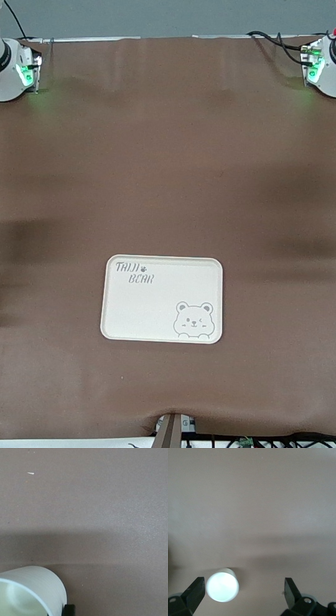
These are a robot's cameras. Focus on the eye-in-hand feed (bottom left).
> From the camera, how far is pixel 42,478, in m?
0.214 metres
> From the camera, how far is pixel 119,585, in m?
0.209 metres
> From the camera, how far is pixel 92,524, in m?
0.211 metres
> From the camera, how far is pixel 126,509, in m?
0.210 metres
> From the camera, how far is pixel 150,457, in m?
0.210 metres
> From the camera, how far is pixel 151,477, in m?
0.209 metres
